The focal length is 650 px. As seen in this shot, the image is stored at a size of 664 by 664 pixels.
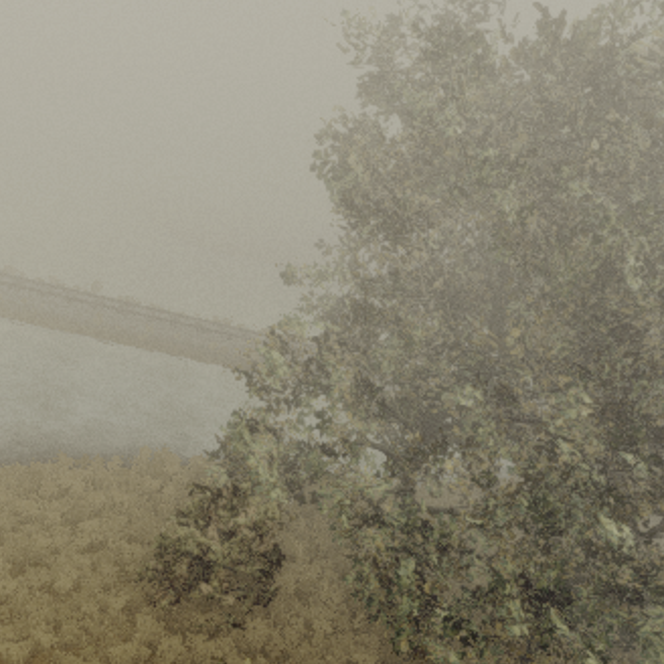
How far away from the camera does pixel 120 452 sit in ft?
68.8

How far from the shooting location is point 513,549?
1305cm

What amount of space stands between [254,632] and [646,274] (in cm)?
1075

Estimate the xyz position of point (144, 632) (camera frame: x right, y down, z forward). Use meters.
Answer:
(-4.06, 6.43, 13.36)

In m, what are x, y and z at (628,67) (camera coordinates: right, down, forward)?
(4.79, -4.39, 11.63)

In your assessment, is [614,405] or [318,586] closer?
[614,405]

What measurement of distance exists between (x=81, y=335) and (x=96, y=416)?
8.56 m

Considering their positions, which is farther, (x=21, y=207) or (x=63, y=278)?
(x=21, y=207)

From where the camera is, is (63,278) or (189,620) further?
(63,278)

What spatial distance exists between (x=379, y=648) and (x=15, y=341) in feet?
65.9

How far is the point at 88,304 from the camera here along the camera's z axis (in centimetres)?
3255

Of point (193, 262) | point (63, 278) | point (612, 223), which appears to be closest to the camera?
point (612, 223)

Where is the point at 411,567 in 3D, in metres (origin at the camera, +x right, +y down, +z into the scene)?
(1.48, 4.71, 13.29)

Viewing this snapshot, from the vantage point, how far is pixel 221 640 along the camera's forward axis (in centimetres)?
1421

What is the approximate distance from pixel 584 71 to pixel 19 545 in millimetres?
15523

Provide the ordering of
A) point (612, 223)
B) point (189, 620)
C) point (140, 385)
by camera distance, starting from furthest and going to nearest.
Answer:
point (140, 385) > point (189, 620) > point (612, 223)

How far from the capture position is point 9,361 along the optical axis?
81.8 ft

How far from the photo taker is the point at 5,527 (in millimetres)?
14995

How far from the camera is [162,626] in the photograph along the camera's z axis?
45.4ft
